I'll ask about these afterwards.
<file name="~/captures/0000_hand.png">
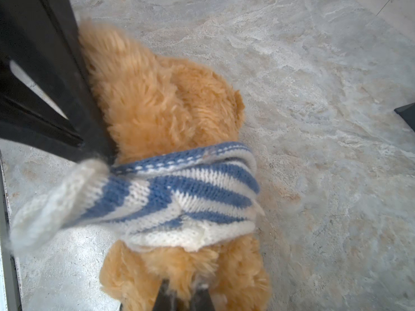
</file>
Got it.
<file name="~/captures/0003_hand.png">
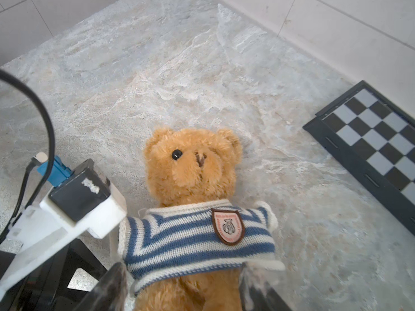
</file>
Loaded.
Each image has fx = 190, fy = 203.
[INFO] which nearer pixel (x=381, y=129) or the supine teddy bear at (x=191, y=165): supine teddy bear at (x=191, y=165)
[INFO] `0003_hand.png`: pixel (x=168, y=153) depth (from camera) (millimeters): 232
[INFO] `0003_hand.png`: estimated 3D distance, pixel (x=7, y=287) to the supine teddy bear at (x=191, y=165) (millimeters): 176
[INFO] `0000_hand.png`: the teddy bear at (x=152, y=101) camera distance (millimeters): 81
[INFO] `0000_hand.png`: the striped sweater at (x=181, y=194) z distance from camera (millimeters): 73
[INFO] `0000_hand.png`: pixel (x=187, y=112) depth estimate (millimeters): 98
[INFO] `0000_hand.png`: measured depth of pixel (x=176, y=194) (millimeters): 73
